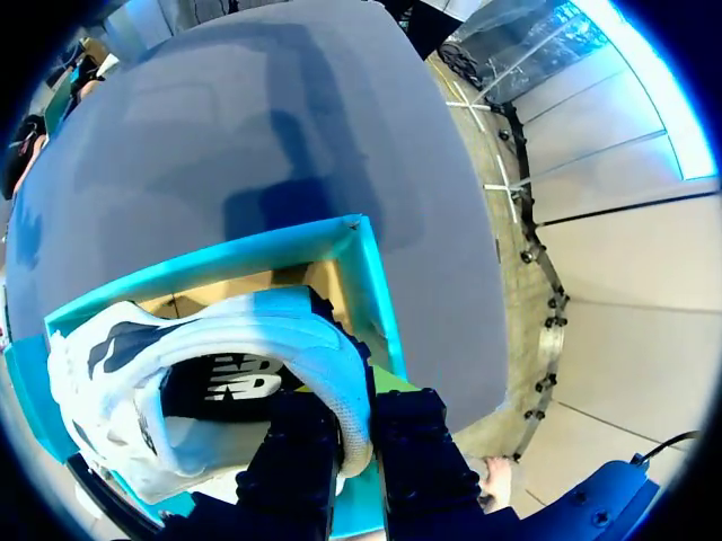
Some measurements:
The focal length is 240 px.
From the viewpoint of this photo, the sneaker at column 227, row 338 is 78 millimeters away.
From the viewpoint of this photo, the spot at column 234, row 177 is 249 millimeters away.
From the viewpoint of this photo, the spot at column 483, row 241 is 317 millimeters away.
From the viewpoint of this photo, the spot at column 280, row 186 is 261 millimeters away.
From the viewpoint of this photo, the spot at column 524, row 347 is 1299 millimeters away.
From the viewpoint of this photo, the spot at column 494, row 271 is 321 millimeters away.
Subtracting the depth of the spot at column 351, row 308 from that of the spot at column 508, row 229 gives 1006 millimeters.
